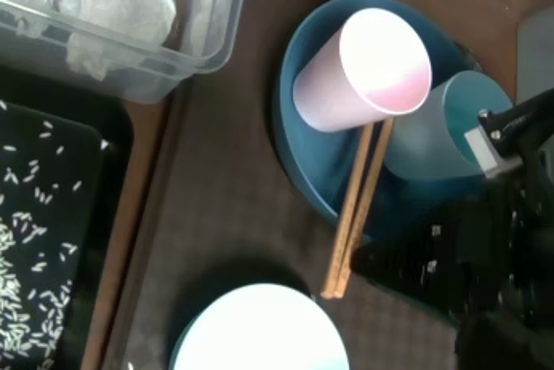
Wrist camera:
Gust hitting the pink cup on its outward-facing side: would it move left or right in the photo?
left
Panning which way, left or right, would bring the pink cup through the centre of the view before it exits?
right
